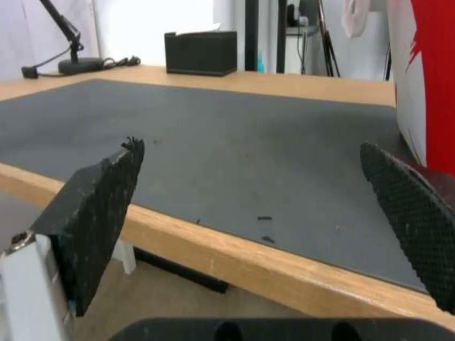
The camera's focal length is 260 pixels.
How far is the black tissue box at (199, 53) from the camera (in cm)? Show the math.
Actual span: about 22.6 cm
Edge pixels: (165, 53), (236, 53)
Apparent span = 236 - 165 = 71 px
Depth = focal length * actual span / apparent span = 260 * 22.6 / 71 = 82.8 cm
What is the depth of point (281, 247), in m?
0.22
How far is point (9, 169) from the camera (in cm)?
35.8
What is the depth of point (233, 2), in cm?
101.9
